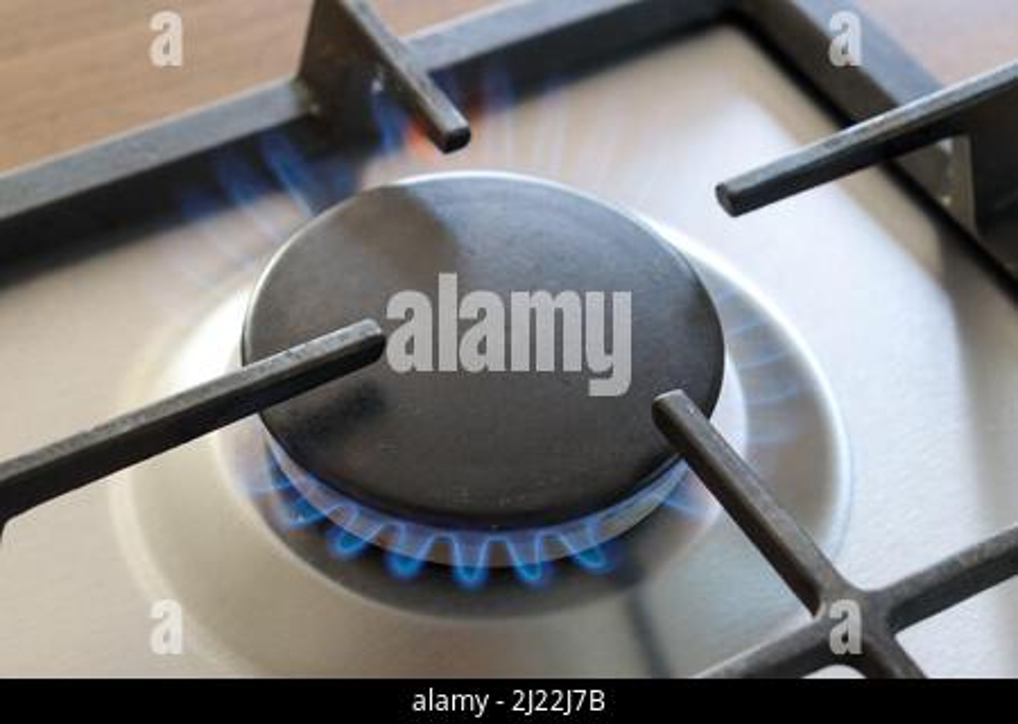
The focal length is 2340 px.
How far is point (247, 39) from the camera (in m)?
0.429
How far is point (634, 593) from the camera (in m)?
0.362
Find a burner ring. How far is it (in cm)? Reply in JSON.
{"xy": [464, 410], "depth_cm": 36.2}
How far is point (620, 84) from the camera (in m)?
0.435
